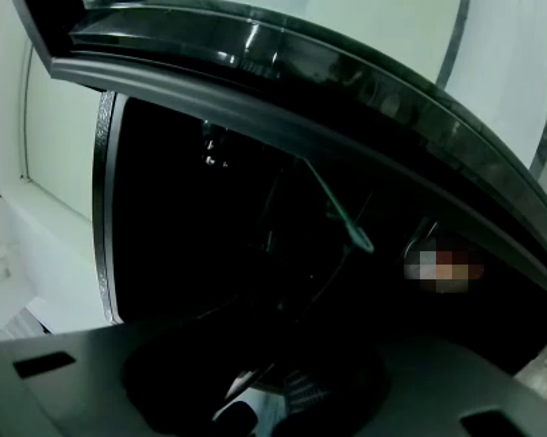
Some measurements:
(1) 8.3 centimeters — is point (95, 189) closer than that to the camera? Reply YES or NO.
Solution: NO
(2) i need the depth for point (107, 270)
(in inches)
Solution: 8.0 inches
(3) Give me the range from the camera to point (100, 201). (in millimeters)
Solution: 166 millimeters
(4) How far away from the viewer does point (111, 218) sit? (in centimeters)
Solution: 17.5 centimeters
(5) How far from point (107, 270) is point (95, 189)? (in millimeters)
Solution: 105 millimeters
